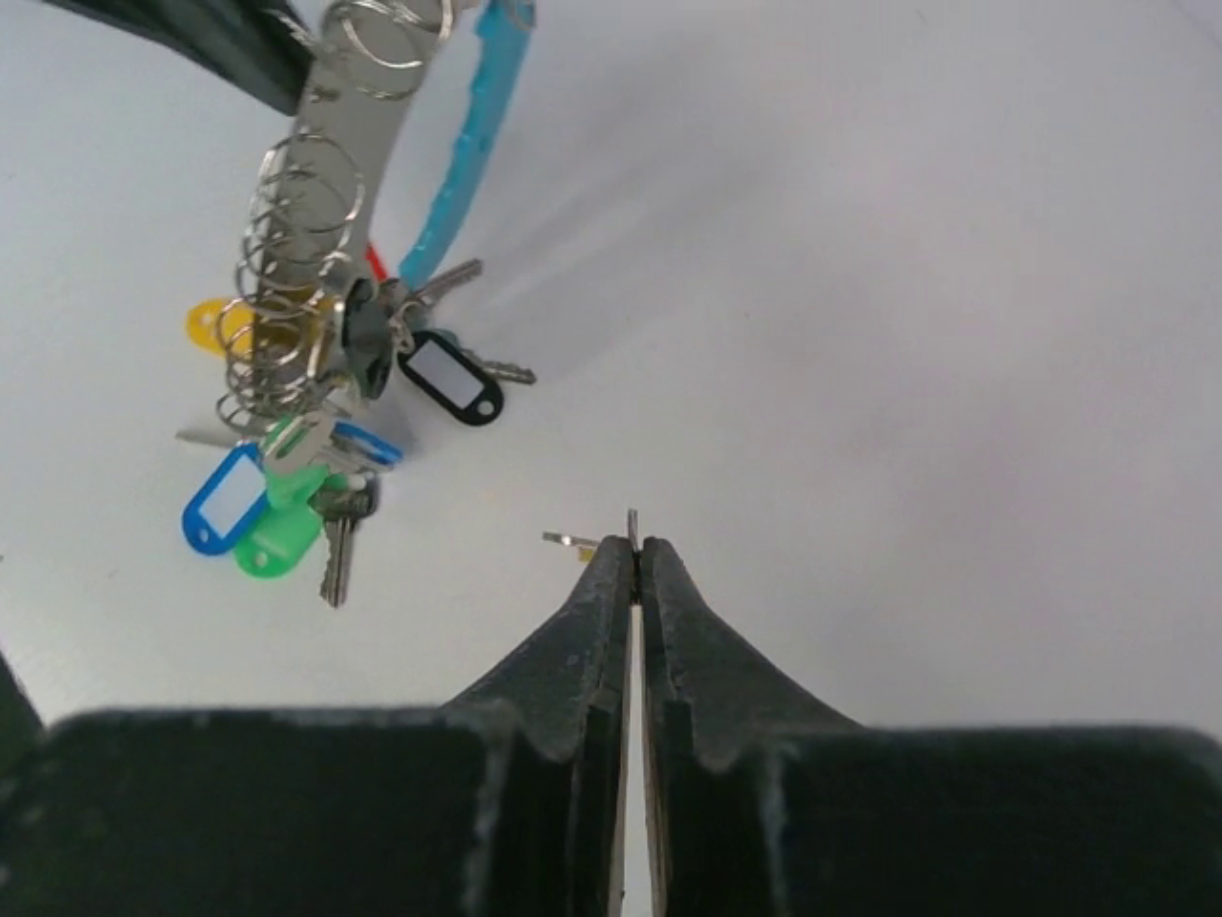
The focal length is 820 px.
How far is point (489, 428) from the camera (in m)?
0.331
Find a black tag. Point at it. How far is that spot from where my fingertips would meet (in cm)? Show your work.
Where the fingertips would meet: pixel (635, 554), depth: about 14.9 cm
Black tag: pixel (438, 367), depth: about 33.2 cm
Ahead = object depth - fingertip depth = 33.2 - 14.9 = 18.3 cm
Right of the fingertips: about -8.2 cm
Down from the fingertips: about -5.4 cm
Total distance = sqrt(ahead^2 + right^2 + down^2) = sqrt(18.3^2 + (-8.2)^2 + (-5.4)^2) = 20.8 cm
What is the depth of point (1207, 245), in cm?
44.4
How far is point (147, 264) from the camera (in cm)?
32.6
